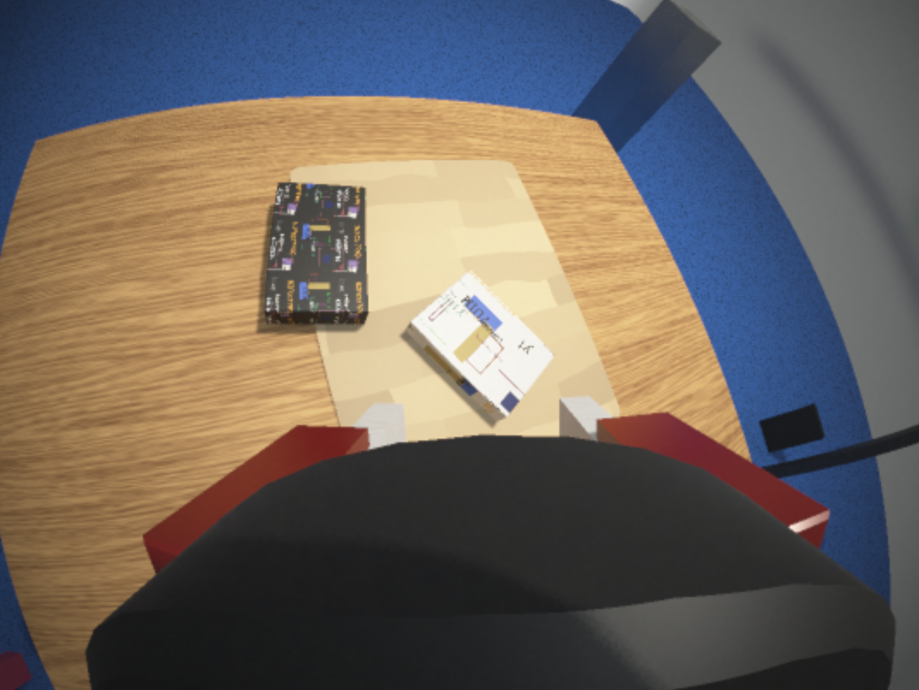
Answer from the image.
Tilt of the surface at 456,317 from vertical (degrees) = 90
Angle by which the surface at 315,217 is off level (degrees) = 0
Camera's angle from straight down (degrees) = 28
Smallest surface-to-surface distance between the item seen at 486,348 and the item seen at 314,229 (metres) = 0.036
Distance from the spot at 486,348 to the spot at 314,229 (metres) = 0.182
